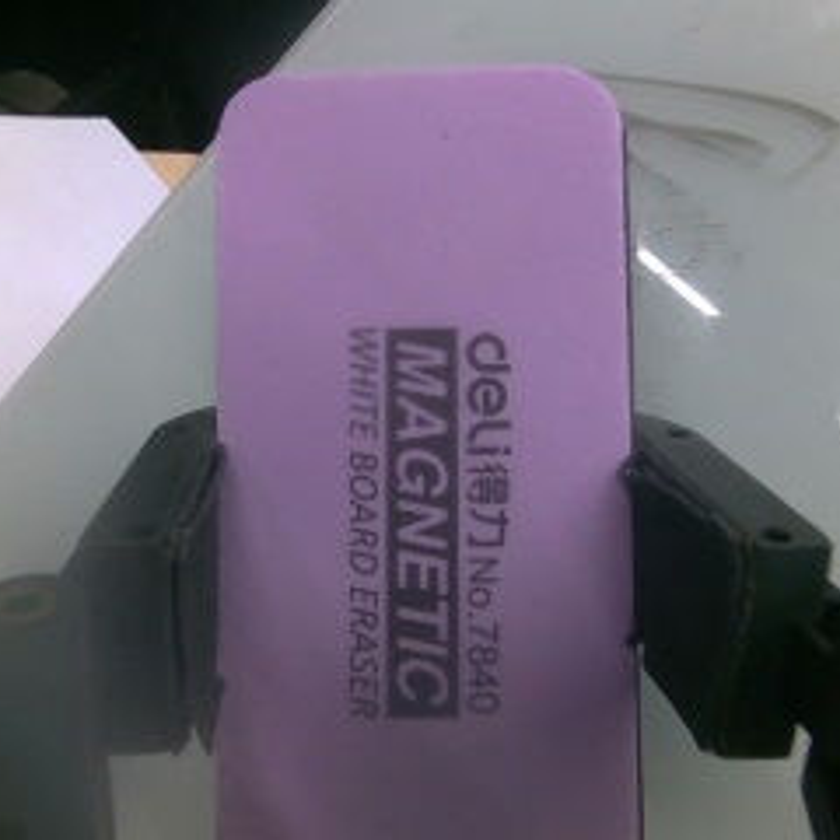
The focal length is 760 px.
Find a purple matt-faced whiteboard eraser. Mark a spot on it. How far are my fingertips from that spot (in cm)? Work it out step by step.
Where the fingertips would meet: pixel (408, 463), depth: about 11.2 cm
Purple matt-faced whiteboard eraser: pixel (428, 722), depth: about 8.5 cm
Ahead = object depth - fingertip depth = 8.5 - 11.2 = -2.7 cm
Right of the fingertips: about 0.0 cm
Down from the fingertips: about 2.7 cm
Straight-line distance = sqrt(ahead^2 + right^2 + down^2) = sqrt((-2.7)^2 + 0.0^2 + 2.7^2) = 3.8 cm
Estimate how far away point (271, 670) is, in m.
0.087
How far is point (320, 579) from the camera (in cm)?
8.6
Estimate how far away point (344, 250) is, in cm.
8.6
